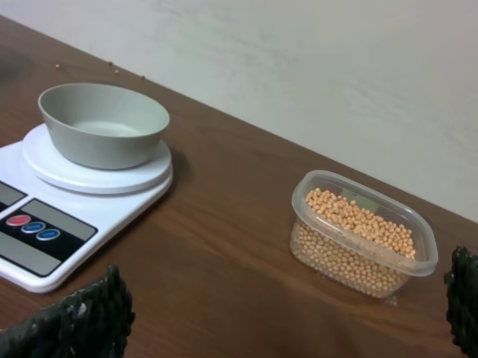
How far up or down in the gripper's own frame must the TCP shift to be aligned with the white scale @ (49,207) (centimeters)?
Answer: 6.8 centimeters down
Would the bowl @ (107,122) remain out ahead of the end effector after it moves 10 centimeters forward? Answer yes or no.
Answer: Yes
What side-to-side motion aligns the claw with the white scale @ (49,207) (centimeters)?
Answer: 20.1 centimeters to the left
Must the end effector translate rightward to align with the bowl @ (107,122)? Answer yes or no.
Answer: No
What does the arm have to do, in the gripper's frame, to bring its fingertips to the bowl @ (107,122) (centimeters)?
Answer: 20.4 centimeters to the left, 2.7 centimeters down, 29.5 centimeters forward
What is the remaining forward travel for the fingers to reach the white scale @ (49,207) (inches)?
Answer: 6.6 inches
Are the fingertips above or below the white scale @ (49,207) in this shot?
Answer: Below
